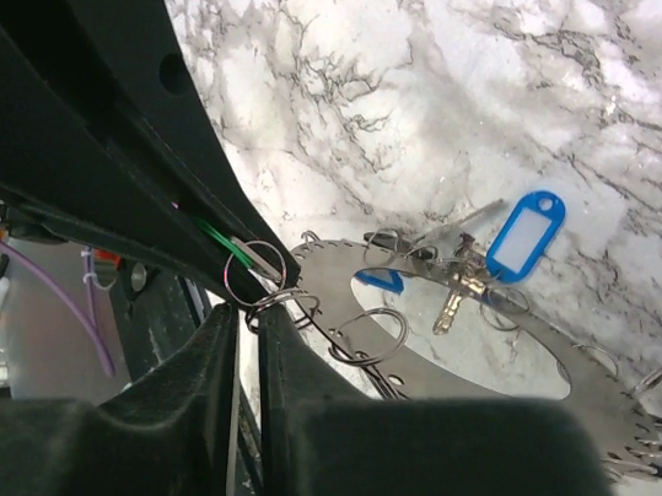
Physically, the blue-tagged key at (536,219) is about 0.048 meters in length.
Seen from the camera, the blue-tagged key at (536,219) lies at a depth of 0.234 meters.
To fit around the blue-tagged key at (536,219), the fingers should spread 0.022 meters.
